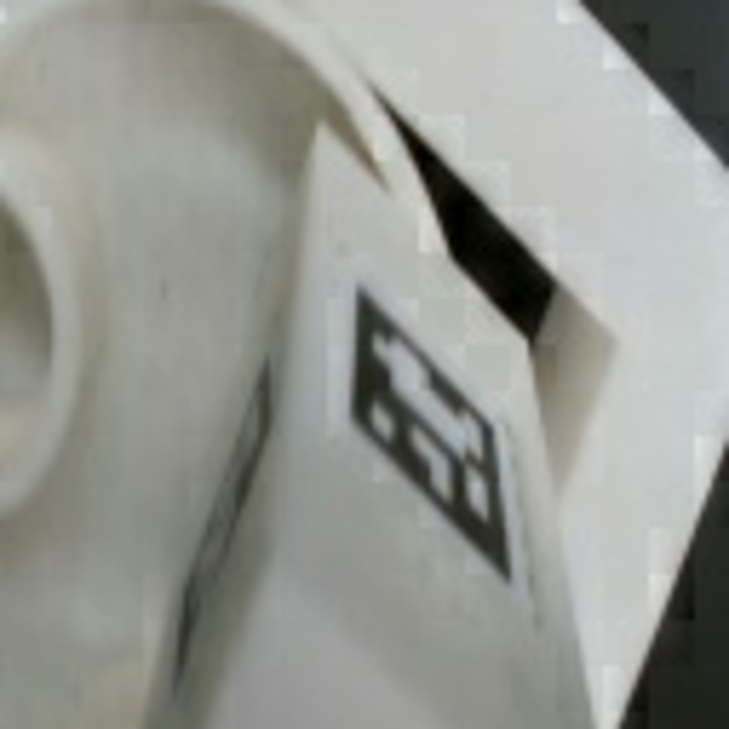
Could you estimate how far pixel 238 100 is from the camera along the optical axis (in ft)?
0.49

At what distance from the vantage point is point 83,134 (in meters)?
0.15

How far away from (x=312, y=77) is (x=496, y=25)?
2.9 cm

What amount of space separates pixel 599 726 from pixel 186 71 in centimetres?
9.0

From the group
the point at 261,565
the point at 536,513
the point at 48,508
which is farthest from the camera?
the point at 48,508

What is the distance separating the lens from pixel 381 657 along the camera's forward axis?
7.4cm

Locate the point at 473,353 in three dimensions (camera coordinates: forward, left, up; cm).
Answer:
(12.2, -1.5, 0.1)

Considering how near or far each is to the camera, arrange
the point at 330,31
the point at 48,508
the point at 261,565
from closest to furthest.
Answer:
the point at 261,565 → the point at 330,31 → the point at 48,508

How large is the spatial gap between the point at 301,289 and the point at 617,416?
0.06 meters

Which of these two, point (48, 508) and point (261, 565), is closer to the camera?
point (261, 565)

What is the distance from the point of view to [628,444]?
0.14 meters

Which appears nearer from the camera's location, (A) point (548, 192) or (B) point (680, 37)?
(A) point (548, 192)

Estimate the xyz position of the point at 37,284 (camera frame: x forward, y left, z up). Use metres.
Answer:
(0.151, 0.055, 0.008)

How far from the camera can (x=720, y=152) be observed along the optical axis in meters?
0.17

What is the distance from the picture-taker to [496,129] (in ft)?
0.44

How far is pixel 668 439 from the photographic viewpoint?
0.14 metres

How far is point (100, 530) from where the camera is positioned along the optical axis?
15.6 cm

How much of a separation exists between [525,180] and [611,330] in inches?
0.75

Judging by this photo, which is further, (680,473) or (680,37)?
(680,37)

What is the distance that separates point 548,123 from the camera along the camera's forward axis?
13.5cm

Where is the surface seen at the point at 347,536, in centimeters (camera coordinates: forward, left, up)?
(8.0, 0.2, -0.9)

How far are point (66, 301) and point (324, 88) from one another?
0.141 feet

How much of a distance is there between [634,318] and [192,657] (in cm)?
8.0
